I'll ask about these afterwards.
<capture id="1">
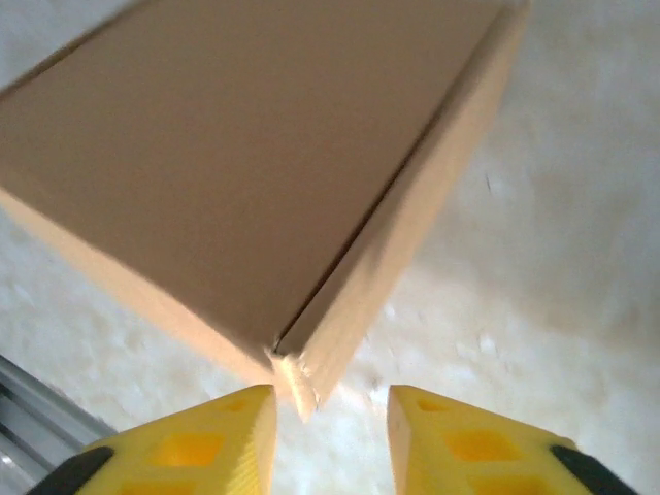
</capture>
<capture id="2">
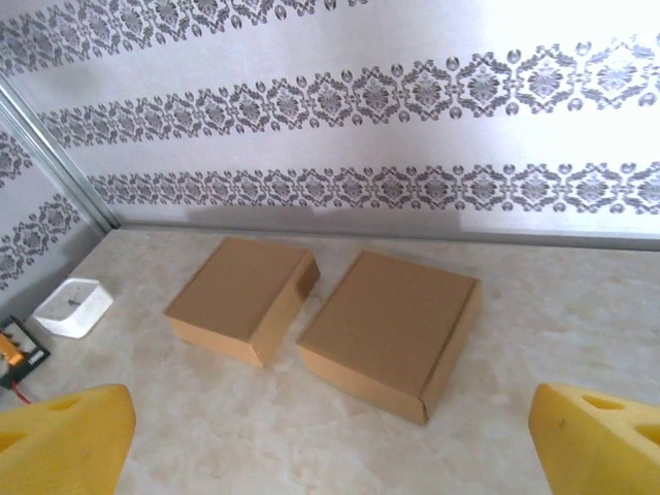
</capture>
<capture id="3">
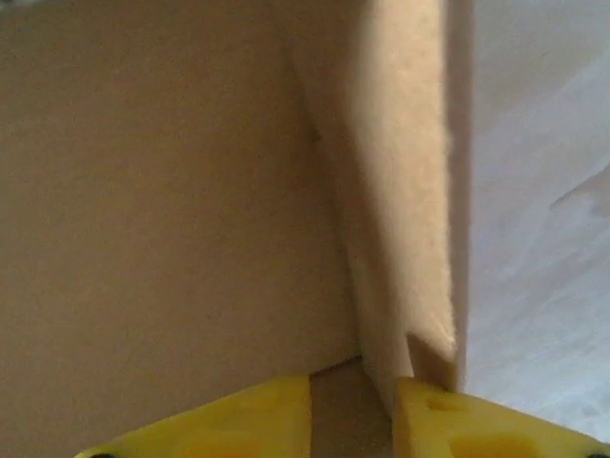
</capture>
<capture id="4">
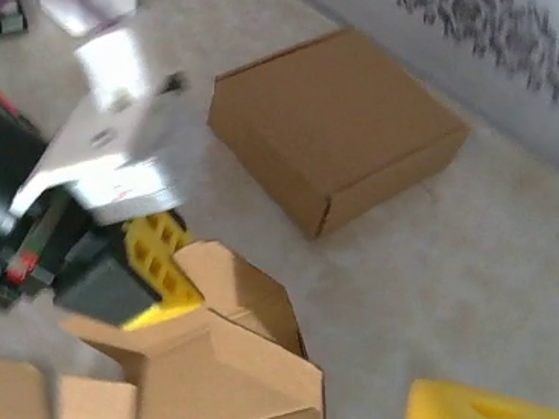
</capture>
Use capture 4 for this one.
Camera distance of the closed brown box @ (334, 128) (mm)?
484 mm
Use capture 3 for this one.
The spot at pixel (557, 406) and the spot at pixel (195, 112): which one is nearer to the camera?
the spot at pixel (195, 112)
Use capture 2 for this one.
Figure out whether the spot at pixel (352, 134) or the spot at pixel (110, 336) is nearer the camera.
the spot at pixel (352, 134)
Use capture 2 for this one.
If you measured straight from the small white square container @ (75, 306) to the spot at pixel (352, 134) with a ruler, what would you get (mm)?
499 mm
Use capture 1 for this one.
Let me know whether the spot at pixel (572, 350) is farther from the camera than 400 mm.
nope
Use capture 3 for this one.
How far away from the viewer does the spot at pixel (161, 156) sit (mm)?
103 mm
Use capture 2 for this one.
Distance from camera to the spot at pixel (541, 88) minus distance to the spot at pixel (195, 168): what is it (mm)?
-259 mm
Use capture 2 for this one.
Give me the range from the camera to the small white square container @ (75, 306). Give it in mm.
627 mm
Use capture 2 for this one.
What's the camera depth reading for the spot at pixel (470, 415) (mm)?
392 mm
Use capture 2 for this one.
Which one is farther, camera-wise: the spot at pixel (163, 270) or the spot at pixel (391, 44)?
the spot at pixel (163, 270)
